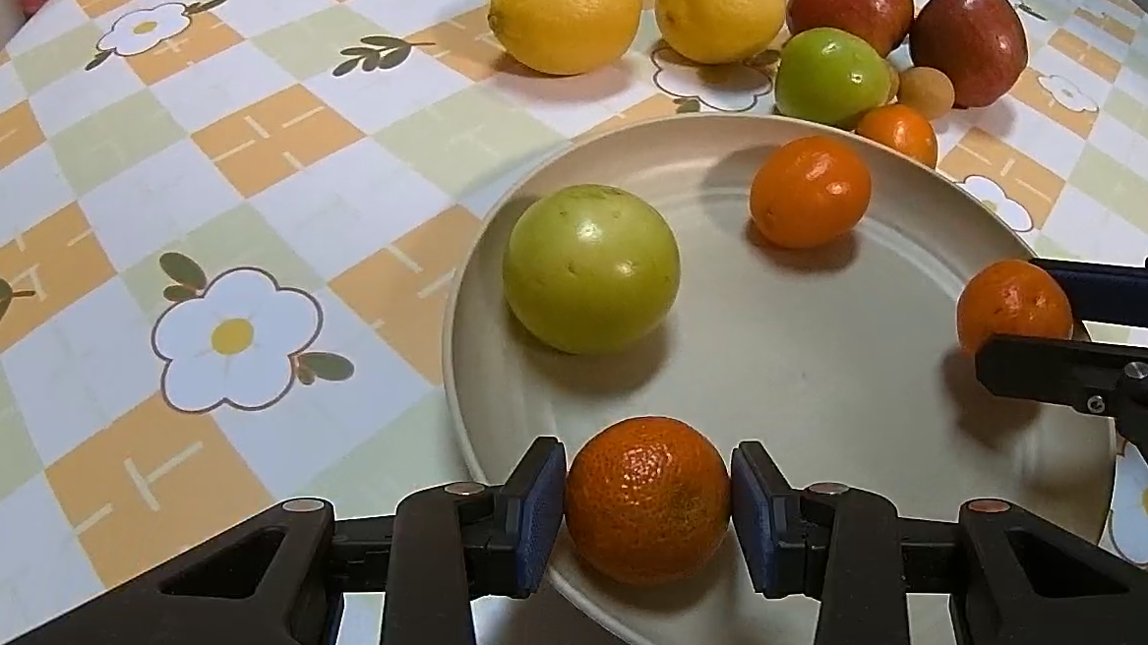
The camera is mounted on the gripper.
The true width of the green fruit at (589, 255) is 45 mm.
The depth of the green fruit at (589, 255) is 181 mm.
Ranking the mandarin at (644, 486) and the cream plate by depth, the farther comes out as the cream plate.
